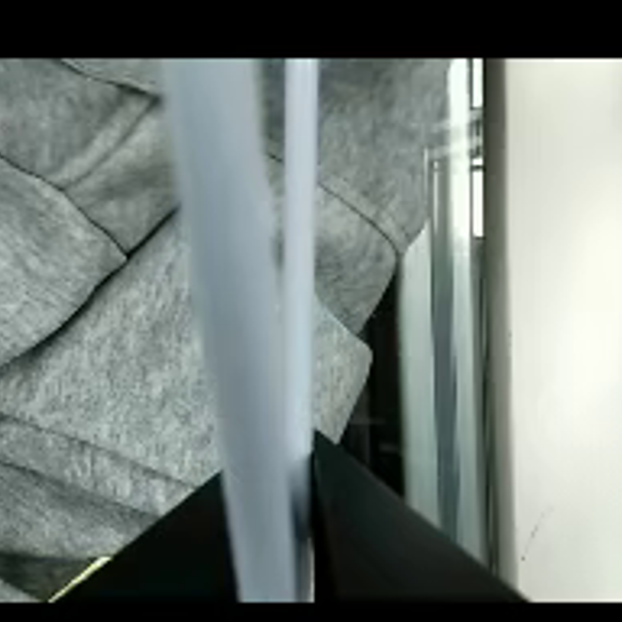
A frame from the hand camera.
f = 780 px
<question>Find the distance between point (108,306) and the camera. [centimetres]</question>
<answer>21.5 cm</answer>
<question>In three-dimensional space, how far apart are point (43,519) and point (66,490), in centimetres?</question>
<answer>1.1 cm</answer>
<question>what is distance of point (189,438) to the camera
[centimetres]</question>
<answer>21.8 cm</answer>
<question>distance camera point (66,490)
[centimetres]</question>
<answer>22.2 cm</answer>
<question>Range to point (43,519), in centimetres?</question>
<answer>22.2 cm</answer>
